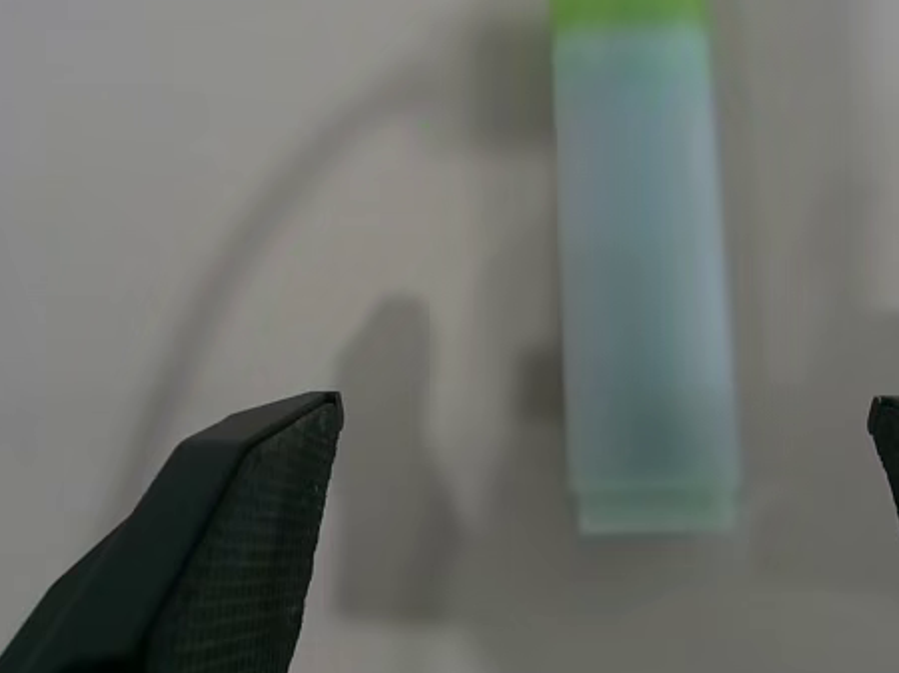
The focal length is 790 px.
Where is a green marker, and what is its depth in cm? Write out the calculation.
Location: (640, 292)
Endpoints: (558, 205), (720, 198)
Apparent size = sqrt((720 - 558)^2 + (205 - 198)^2) = 162 px
Physical size: about 2.6 cm
Distance from the camera = focal length * physical size / apparent size = 790 * 2.6 / 162 = 12.7 cm
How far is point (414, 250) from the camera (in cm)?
13.4
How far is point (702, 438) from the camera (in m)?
0.12
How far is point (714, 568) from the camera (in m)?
0.12
